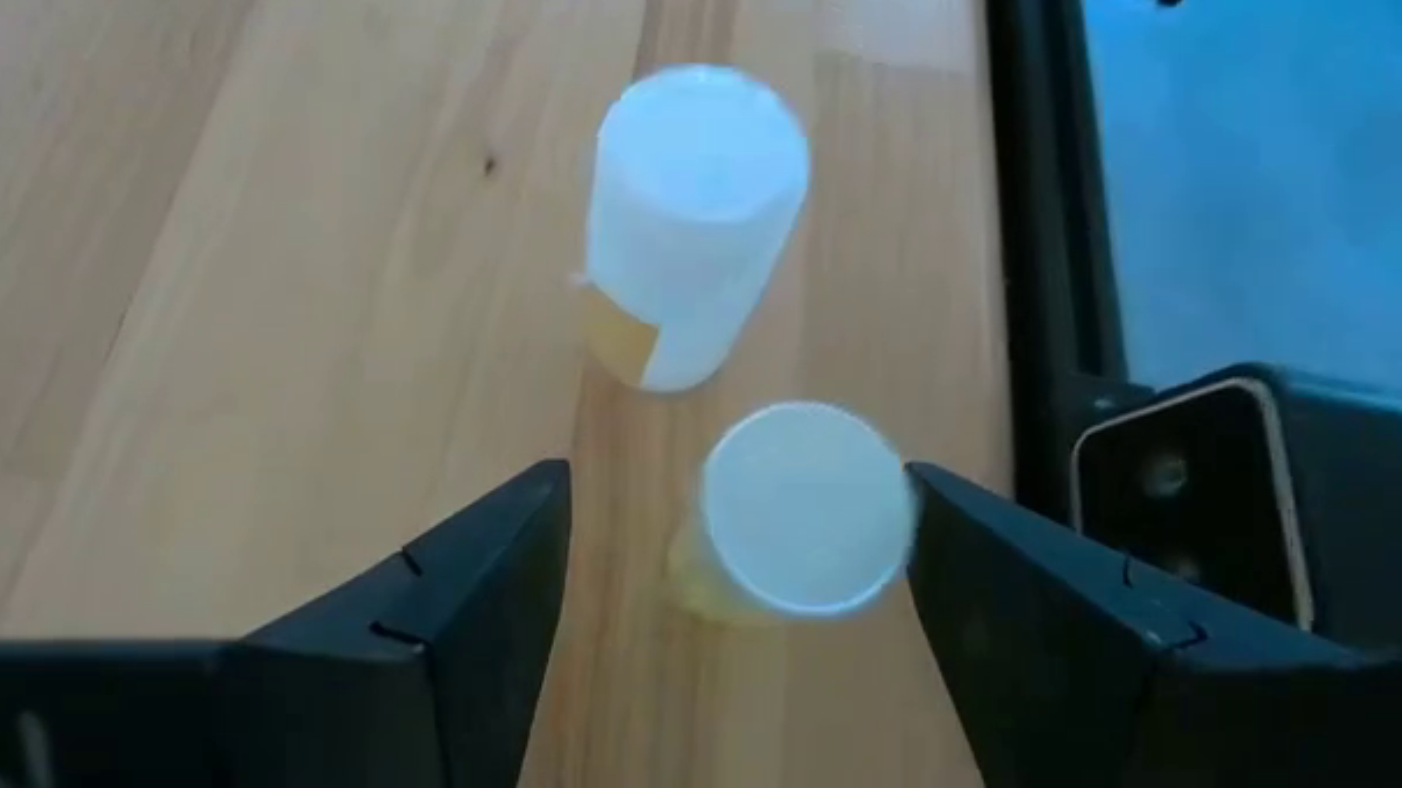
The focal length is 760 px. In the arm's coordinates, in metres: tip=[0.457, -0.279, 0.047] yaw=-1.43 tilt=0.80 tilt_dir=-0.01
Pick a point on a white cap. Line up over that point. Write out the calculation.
White cap: pixel (805, 493)
Going straight down, the gripper lands at: (734, 508)
Gap right in the picture ≈ 0.005 m
Gap up in the picture ≈ -0.004 m
Picture right, in the arm's axes = (cos(yaw), sin(yaw)) = (cos(-1.43), sin(-1.43)) = (0.140, -0.990)
Picture up, in the arm's axes = (-sin(yaw), cos(yaw)) = (0.990, 0.140)
Move = gap right × picture right + gap up × picture up = 0.005 × (0.140, -0.990) + (-0.004) × (0.990, 0.140) = (-0.003, -0.006) m
Target = tip + move = (0.457, -0.279) + (-0.003, -0.006) = (0.454, -0.285) m
Distance to move = √((-0.003)² + (-0.006)²) = 0.007 m
Lined up before moving (within 0.02 m)? 0.007 < 0.02, so yes
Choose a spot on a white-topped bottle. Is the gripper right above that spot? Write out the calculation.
White-topped bottle: pixel (701, 140)
Going straight down, the gripper lands at: (734, 508)
Gap right in the picture ≈ -0.008 m
Gap up in the picture ≈ 0.049 m
Picture right, in the arm's axes = (cos(yaw), sin(yaw)) = (cos(-1.43), sin(-1.43)) = (0.140, -0.990)
Picture up, in the arm's axes = (-sin(yaw), cos(yaw)) = (0.990, 0.140)
Move = gap right × picture right + gap up × picture up = -0.008 × (0.140, -0.990) + 0.049 × (0.990, 0.140) = (0.047, 0.015) m
Target = tip + move = (0.457, -0.279) + (0.047, 0.015) = (0.504, -0.264) m
Distance to move = √(0.047² + 0.015²) = 0.049 m
Lined up (within 0.02 m)? 0.049 ≥ 0.02, so no
